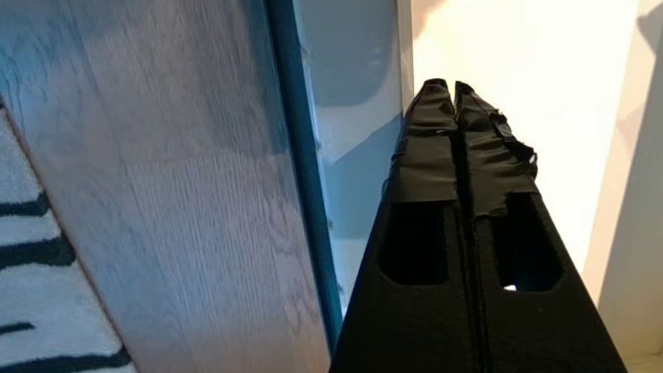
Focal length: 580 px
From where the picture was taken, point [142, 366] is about 79.8 centimetres away.
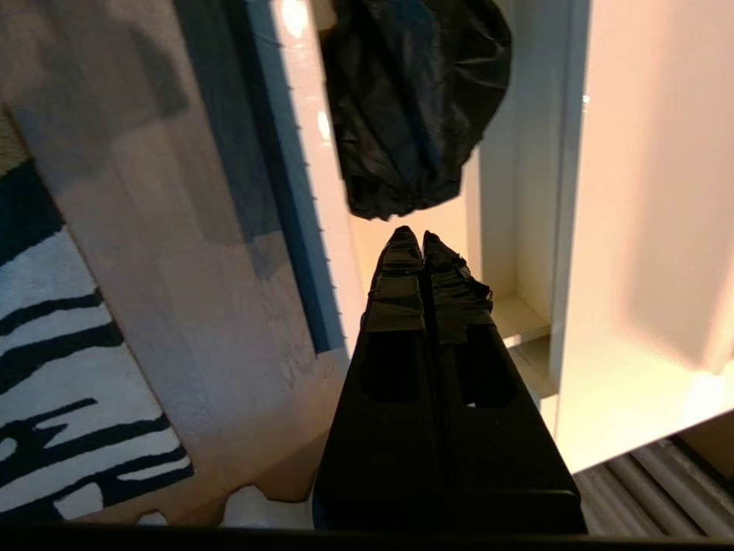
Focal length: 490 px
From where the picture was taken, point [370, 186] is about 35.1 centimetres away.
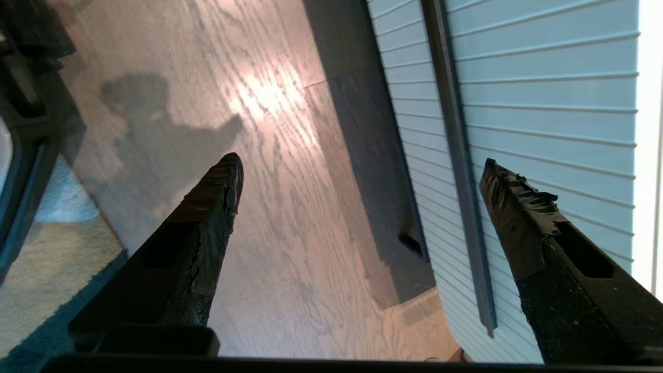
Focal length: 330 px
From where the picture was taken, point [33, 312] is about 48.5 centimetres away.
